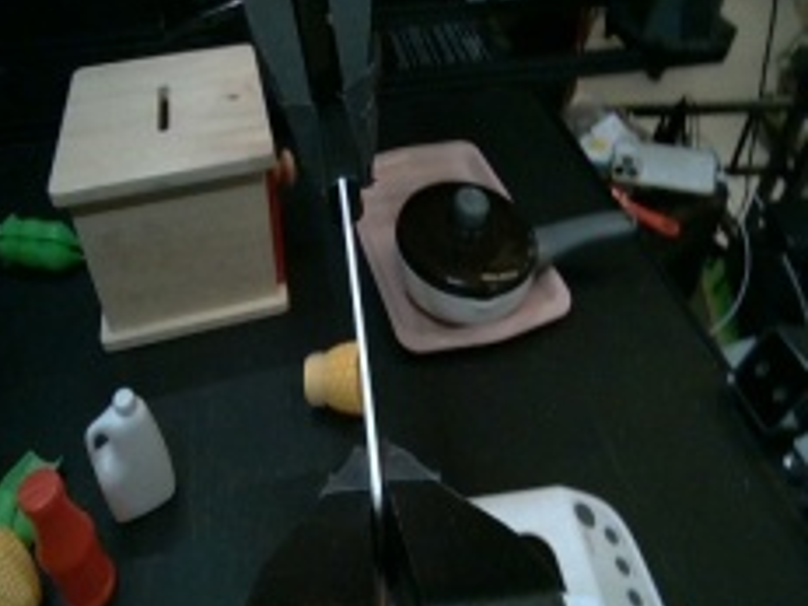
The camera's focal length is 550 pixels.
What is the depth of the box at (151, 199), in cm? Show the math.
Actual size: about 12.8 cm
Edge pixels: (71, 213), (271, 180)
Apparent size = sqrt((271 - 71)^2 + (213 - 180)^2) = 203 px
Distance from the camera = focal length * actual size / apparent size = 550 * 12.8 / 203 = 34.7 cm
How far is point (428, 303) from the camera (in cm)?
40.1
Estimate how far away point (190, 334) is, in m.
0.41
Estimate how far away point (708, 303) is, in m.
1.02
